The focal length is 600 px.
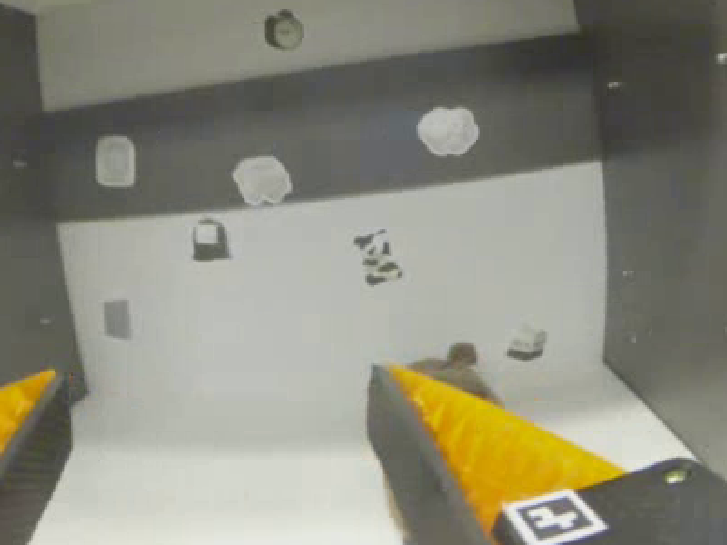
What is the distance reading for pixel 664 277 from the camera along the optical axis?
381 mm

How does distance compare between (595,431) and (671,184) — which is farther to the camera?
(595,431)

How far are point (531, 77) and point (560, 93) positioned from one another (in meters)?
0.03

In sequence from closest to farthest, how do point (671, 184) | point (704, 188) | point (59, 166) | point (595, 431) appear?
point (704, 188), point (671, 184), point (595, 431), point (59, 166)

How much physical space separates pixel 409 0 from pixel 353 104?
11.4 centimetres

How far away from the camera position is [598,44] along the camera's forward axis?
40.3cm

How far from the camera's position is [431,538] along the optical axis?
4.16 inches

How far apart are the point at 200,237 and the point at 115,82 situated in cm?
18.1

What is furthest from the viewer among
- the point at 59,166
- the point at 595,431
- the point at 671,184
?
the point at 59,166

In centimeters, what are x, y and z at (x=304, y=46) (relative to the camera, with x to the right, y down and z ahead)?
(-4.5, -21.6, 45.5)

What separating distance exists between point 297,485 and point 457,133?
337mm

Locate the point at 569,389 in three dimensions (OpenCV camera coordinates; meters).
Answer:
(0.190, 0.127, 0.502)

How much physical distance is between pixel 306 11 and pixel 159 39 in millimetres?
138

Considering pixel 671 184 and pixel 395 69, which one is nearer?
pixel 671 184

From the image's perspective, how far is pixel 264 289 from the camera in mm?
520

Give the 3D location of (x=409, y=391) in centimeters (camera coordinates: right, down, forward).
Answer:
(1.3, 3.5, 14.8)

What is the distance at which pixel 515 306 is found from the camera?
518 mm

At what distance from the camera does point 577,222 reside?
1.620ft

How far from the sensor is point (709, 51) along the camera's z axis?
25.2 centimetres

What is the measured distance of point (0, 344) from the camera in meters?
0.40

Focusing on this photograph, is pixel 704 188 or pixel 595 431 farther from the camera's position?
pixel 595 431

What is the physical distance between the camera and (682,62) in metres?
0.29

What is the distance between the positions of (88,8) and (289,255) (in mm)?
325
